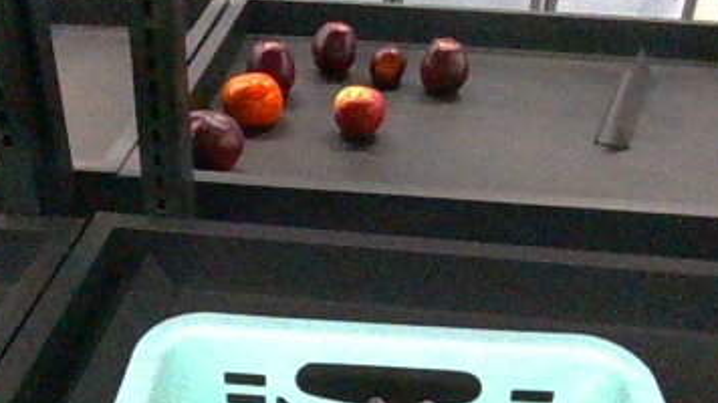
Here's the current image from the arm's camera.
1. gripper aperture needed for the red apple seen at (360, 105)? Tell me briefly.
Probably around 0.07 meters.
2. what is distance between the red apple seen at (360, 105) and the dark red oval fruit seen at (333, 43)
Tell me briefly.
Somewhere around 0.29 meters.
